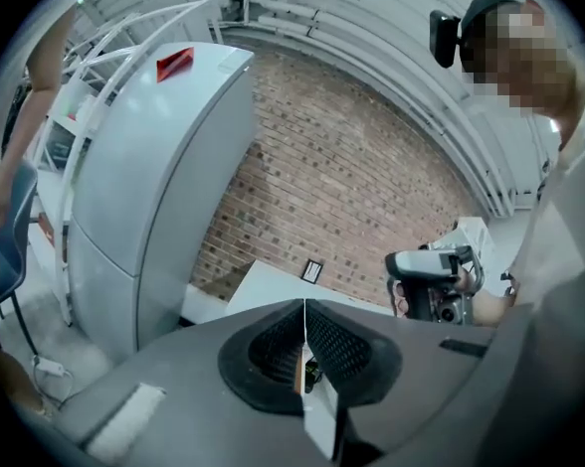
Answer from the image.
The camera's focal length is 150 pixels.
Query: What's the depth of the desk at pixel (271,285) in this frame?
Result: ~28.8 in.
Query: how far away is the spot at pixel (204,100) from the camera in this shot
Result: ~12.9 in.
Query: what is distance between the desk at pixel (271,285) and the brick wall at pixel (379,171)
Result: ~45.1 in.
Query: Could you work out the distance between the spot at pixel (330,101) and the spot at pixel (186,113)?
Result: ~44.0 in.
Query: So how far away from us is the brick wall at pixel (379,171) in this picture?
Result: ~40.8 in.
